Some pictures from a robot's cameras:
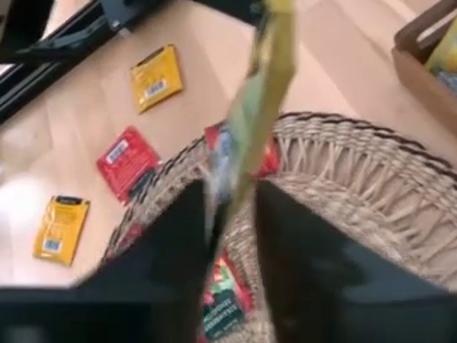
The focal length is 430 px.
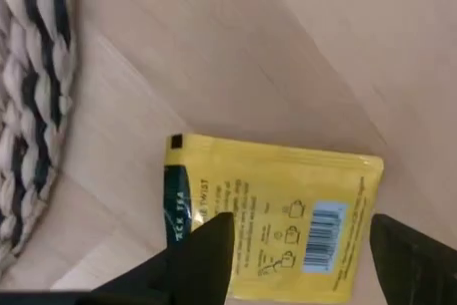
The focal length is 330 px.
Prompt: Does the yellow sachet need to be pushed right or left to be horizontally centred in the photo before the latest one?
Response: right

